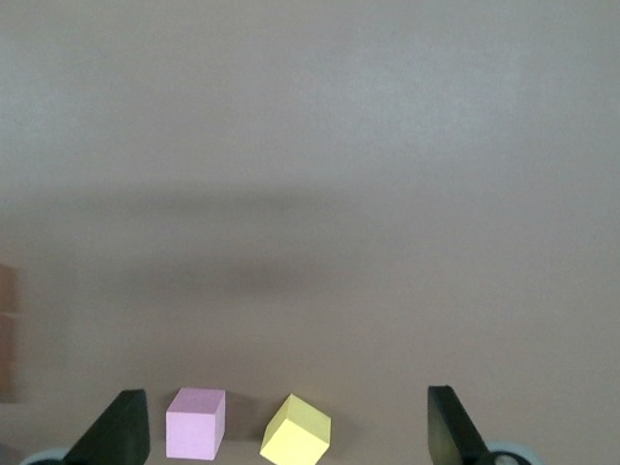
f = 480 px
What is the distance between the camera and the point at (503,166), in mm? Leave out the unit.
557

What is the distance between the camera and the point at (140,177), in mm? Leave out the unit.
584

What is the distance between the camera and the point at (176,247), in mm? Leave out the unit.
598

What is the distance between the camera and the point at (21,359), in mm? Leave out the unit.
638

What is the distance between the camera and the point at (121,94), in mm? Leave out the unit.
566

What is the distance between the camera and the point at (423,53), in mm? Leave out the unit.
538

